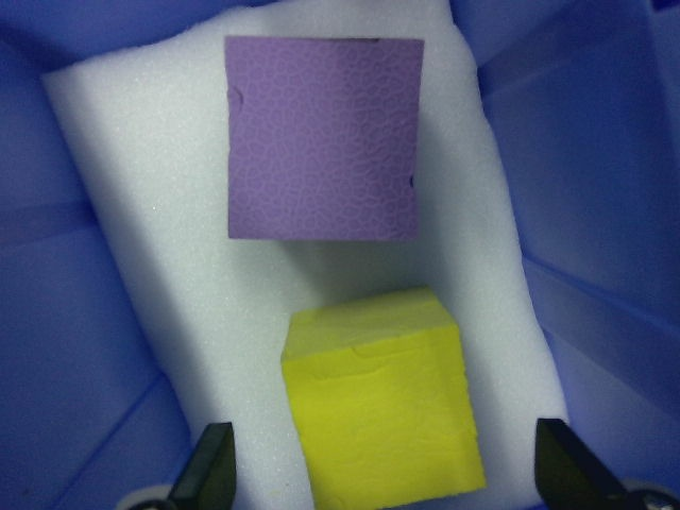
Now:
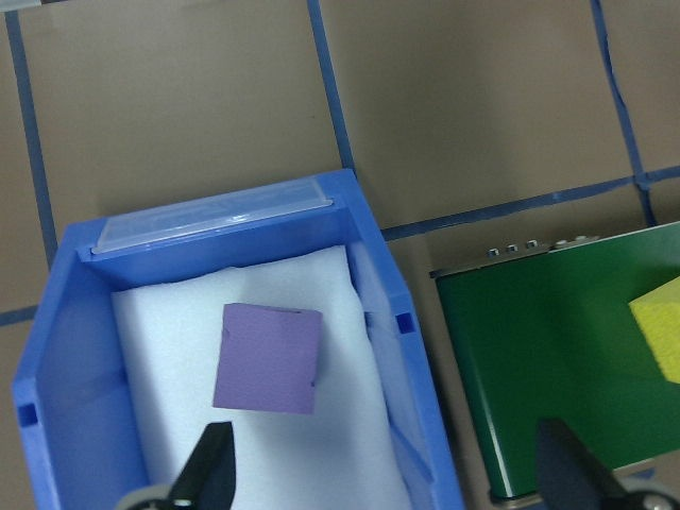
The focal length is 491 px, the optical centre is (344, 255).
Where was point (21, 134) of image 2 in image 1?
out of view
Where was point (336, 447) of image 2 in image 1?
[439, 297]
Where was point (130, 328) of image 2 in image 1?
[83, 132]
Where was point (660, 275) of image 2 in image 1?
out of view
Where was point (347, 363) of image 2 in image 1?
[451, 164]
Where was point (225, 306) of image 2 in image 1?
[229, 44]
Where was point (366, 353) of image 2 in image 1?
[481, 143]
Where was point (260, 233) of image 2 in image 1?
out of view
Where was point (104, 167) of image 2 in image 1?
out of view
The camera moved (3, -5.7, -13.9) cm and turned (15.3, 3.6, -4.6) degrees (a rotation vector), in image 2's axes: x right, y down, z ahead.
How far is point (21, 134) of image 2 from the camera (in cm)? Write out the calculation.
In image 1: out of view, so can't triangulate
Estimated depth ≈ 38.2 cm
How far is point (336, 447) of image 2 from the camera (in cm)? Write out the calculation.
In image 1: (439, 297)
Lens distortion: small
Corrected for the turn = (439, 297) rotated by (-15.3, -3.6, 4.6) degrees = (403, 441)
Disparity in x = 403 − 336 = 67 px
Pixels from centre = 403 − 344 = 59 px
Depth = (focal length × move right − pixels from centre × move ahead) ÷ disparity = (491 × 3 − 59 × (-13.9)) ÷ 67 = (1473 − (-820.1)) ÷ 67 = 2293.1 ÷ 67 = 34.2 cm
